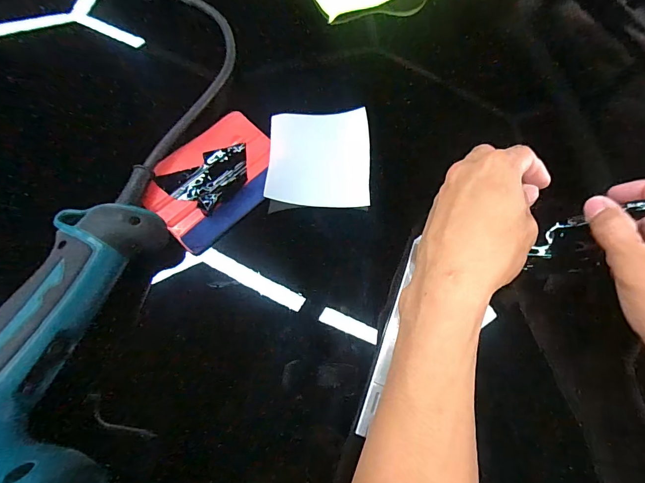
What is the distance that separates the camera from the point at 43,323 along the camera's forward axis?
204mm

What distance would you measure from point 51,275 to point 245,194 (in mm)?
122

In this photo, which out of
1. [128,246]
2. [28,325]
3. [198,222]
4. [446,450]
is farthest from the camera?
[198,222]

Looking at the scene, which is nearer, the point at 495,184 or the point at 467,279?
the point at 467,279

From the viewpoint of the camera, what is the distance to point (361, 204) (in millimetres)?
278

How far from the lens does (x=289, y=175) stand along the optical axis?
0.276 metres

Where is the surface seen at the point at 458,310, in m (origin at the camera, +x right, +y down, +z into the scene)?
(0.068, 0.034, 0.186)

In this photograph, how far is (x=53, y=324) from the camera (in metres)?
0.207

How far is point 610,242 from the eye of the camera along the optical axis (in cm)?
21.8

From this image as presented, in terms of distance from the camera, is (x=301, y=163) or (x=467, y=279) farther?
(x=301, y=163)

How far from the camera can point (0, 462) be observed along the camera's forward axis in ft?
0.556

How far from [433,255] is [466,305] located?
3.5cm

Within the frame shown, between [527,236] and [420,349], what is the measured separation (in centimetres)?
9.1

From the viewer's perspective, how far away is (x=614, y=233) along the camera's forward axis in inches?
8.52

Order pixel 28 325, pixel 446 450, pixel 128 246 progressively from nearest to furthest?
pixel 446 450
pixel 28 325
pixel 128 246

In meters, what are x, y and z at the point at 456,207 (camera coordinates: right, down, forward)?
(0.078, -0.020, 0.215)

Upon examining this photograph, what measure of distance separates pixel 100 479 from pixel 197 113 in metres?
0.243

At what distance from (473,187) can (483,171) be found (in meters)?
0.013

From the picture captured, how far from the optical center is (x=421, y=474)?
171 mm

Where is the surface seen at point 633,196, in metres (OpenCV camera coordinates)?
(0.219, -0.032, 0.253)

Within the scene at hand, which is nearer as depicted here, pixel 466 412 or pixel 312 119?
pixel 466 412

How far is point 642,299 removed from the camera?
205mm
